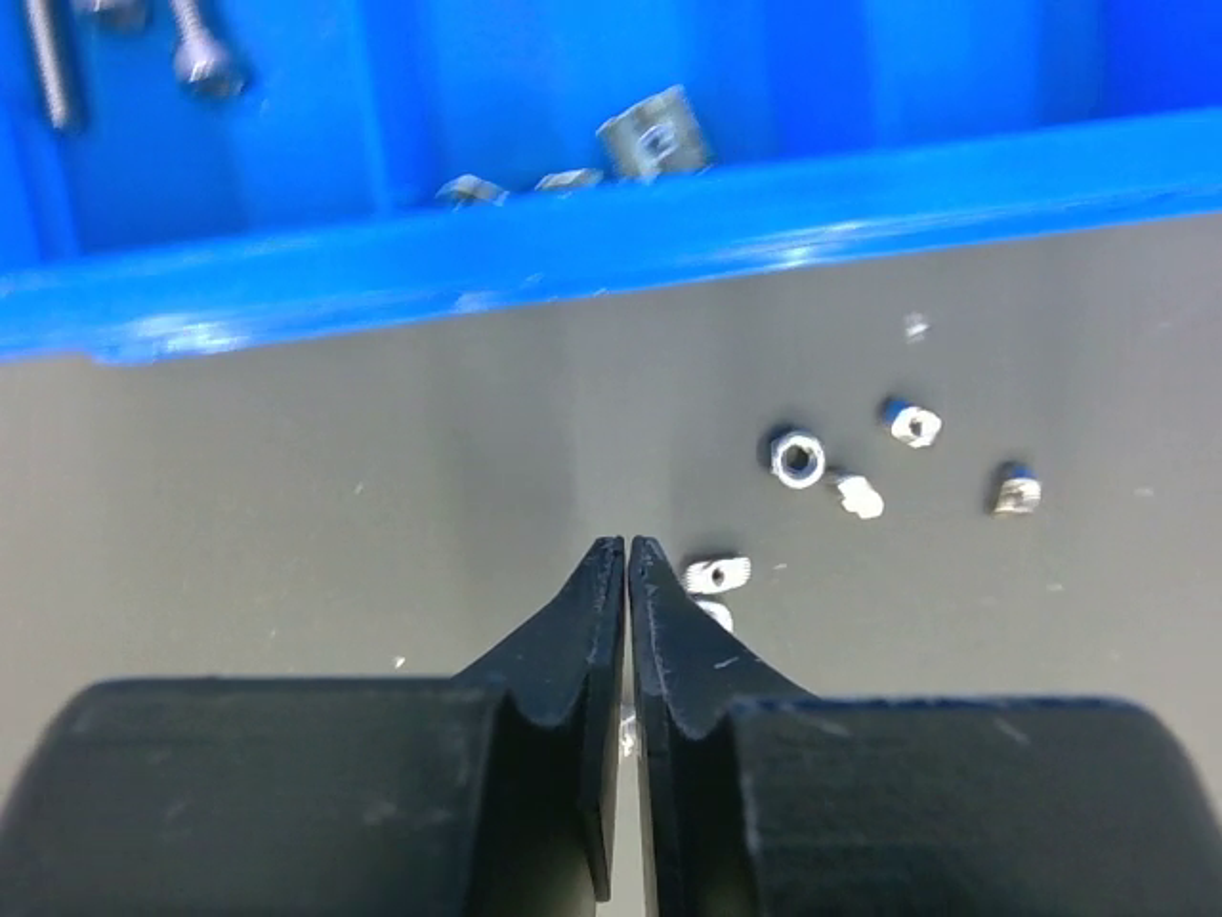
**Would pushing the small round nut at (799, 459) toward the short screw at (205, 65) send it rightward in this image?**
No

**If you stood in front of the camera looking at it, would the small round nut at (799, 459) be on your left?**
Yes

